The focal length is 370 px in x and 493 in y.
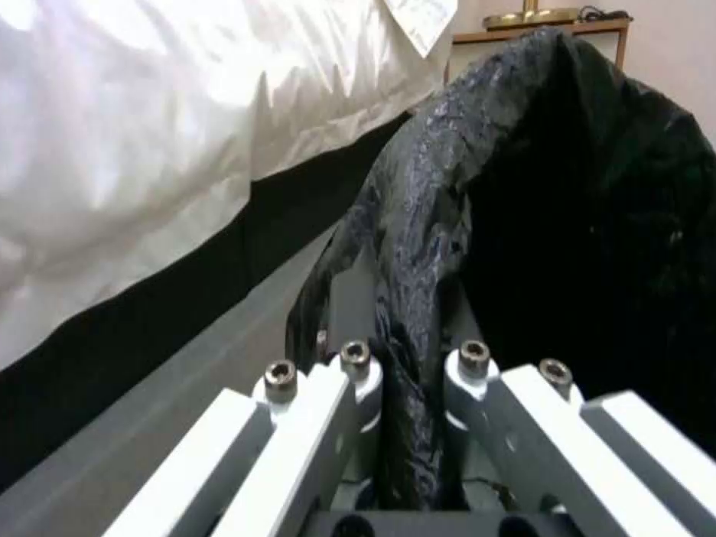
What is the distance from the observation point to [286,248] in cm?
57.8

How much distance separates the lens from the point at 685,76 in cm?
100.7

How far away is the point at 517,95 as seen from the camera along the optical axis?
0.437 ft

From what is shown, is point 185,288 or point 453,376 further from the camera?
point 185,288

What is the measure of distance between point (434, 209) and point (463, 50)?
0.950 meters

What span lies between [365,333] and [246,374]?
408 millimetres

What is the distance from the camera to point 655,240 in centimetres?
17.5

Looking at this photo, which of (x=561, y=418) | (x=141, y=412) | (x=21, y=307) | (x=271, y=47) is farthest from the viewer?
(x=271, y=47)

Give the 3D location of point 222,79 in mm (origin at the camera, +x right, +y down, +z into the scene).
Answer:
(-130, -136, 354)

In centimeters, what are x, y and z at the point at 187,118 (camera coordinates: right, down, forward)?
(-15.1, -9.9, 32.7)

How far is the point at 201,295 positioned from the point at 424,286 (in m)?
0.389

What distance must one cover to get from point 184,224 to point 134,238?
4.7 centimetres

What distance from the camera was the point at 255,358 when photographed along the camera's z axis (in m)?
0.487

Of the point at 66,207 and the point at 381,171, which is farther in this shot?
the point at 66,207

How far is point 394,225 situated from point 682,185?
0.146 meters

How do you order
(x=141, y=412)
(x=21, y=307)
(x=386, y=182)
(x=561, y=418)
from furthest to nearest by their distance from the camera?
(x=141, y=412) > (x=21, y=307) > (x=386, y=182) > (x=561, y=418)

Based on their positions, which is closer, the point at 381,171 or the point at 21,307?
the point at 381,171

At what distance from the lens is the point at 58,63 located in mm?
249

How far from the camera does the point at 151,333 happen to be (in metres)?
0.382

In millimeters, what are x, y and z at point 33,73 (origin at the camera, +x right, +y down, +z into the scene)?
(-211, -95, 238)

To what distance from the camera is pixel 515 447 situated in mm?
78

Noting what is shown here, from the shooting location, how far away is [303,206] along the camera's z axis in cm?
60.1
